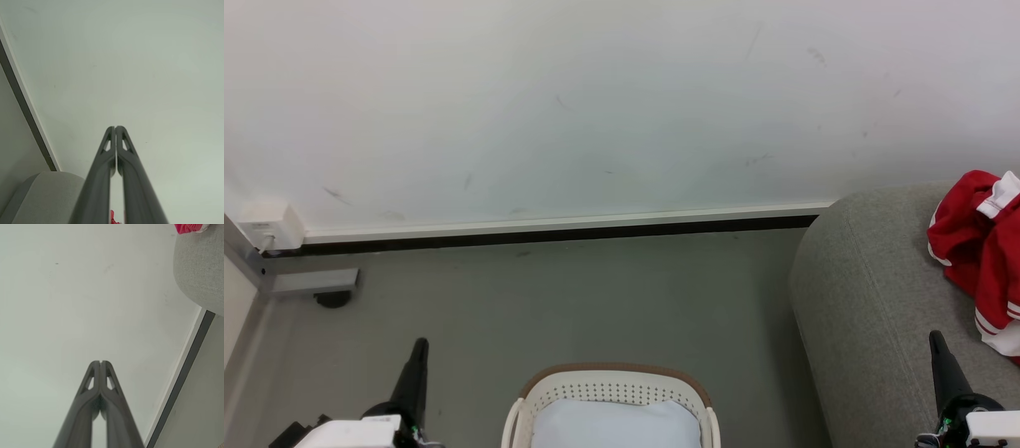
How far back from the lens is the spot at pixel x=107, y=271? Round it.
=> 60 centimeters
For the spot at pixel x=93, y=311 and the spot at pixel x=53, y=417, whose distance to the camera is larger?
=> the spot at pixel x=53, y=417
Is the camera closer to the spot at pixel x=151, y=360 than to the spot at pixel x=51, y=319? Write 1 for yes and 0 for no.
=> 0
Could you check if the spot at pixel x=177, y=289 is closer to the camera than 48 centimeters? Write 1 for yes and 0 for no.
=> 0
